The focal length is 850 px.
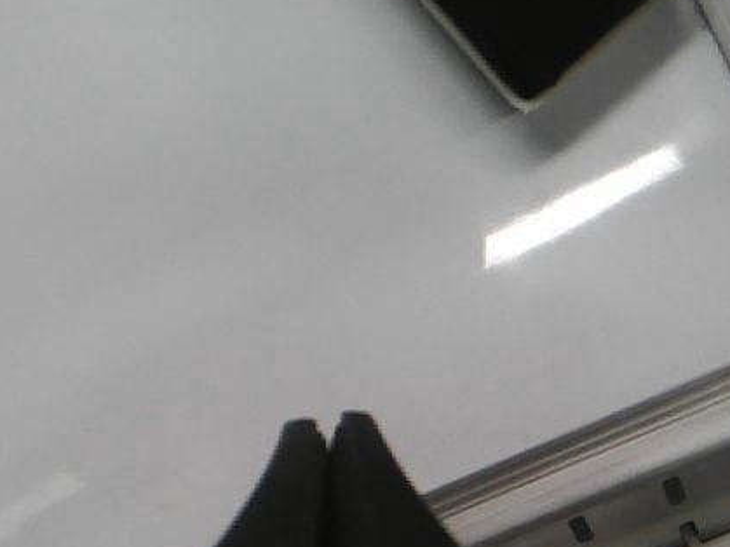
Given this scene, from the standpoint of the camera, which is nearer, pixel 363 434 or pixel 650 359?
pixel 363 434

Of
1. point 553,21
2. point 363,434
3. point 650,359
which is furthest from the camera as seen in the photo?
point 650,359

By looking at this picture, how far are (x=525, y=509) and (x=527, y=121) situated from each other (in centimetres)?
10.6

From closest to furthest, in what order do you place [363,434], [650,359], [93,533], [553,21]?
[363,434] → [553,21] → [650,359] → [93,533]

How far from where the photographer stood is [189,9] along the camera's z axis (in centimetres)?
23.8

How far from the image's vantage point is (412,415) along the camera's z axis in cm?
24.0

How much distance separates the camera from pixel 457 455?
0.240 metres

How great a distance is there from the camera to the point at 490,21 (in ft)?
0.678

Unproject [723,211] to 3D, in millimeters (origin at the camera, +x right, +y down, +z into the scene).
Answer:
(94, -16, 228)

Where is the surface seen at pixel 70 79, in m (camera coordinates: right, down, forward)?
(-0.085, -0.056, 0.243)

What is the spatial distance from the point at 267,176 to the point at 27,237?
74 millimetres

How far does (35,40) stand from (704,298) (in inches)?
7.85

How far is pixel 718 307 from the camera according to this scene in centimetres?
23.0

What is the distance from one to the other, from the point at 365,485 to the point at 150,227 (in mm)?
166

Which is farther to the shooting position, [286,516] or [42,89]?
[42,89]

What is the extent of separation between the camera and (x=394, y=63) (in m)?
0.233

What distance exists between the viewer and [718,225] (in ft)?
0.748

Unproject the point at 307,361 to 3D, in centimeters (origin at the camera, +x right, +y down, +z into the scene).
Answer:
(-1.6, 2.5, 24.2)

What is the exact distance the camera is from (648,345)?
0.762 feet

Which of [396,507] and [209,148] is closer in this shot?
[396,507]

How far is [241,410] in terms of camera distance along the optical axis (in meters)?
0.245

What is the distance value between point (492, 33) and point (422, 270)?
0.066 meters

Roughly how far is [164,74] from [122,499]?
0.124 m
